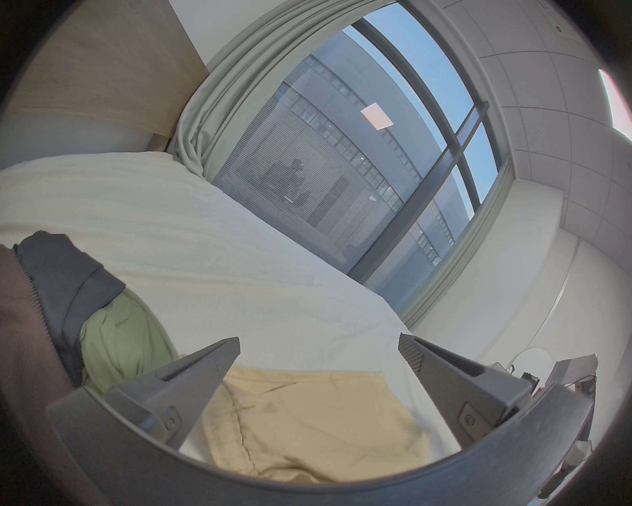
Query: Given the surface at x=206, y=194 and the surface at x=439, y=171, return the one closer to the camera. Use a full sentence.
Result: Of the surface at x=206, y=194 and the surface at x=439, y=171, nearest the camera position is the surface at x=206, y=194.
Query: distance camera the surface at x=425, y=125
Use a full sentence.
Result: The distance from the camera to the surface at x=425, y=125 is 107.9 cm.
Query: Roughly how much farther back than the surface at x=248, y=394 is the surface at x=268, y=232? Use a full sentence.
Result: The depth offset of the surface at x=268, y=232 relative to the surface at x=248, y=394 is 63.9 cm.
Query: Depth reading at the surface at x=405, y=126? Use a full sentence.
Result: From the lens, the surface at x=405, y=126 is about 105.0 cm away.
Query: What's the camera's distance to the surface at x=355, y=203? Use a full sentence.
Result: In camera coordinates, the surface at x=355, y=203 has a depth of 124.2 cm.
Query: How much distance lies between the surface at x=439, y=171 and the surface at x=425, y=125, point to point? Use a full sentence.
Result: The segment joining the surface at x=439, y=171 and the surface at x=425, y=125 has a length of 41.6 cm.
